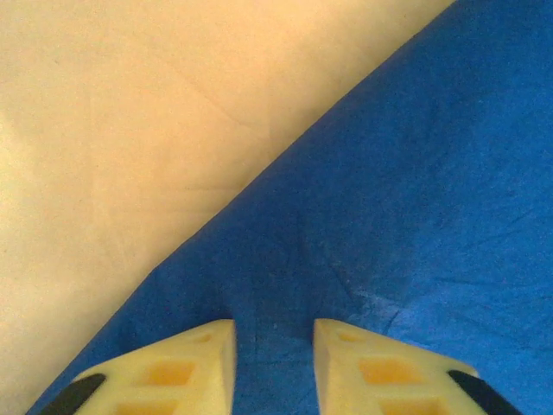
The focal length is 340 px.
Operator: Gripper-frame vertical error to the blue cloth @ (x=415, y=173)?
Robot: Up by 0.040 metres.
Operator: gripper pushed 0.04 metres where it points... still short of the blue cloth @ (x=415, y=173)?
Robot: Nope.
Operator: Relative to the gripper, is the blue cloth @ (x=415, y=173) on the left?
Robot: Nope.
